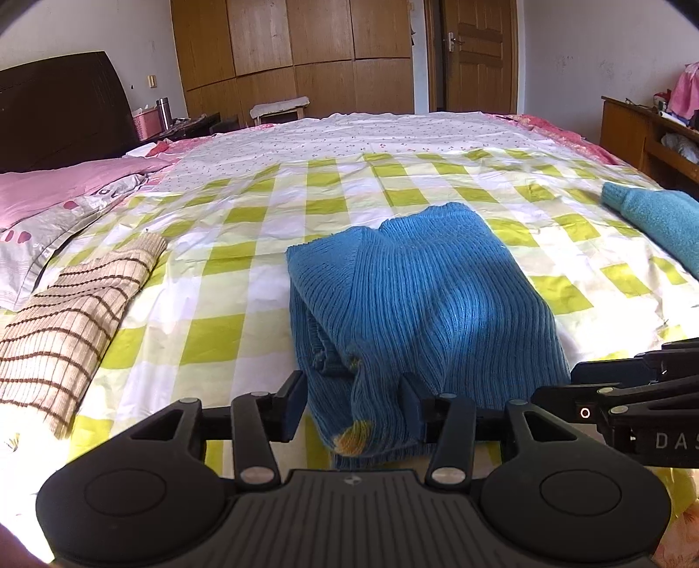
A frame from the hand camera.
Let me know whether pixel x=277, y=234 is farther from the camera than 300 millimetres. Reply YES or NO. YES
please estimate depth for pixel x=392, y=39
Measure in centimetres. approx. 172.2 centimetres
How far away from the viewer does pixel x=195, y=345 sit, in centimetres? approx. 26.4 centimetres
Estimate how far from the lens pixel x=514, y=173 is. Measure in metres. approx. 0.494 metres
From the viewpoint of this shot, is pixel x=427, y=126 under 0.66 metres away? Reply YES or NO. NO
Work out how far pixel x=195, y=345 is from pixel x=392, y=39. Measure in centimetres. approx. 243.2 centimetres
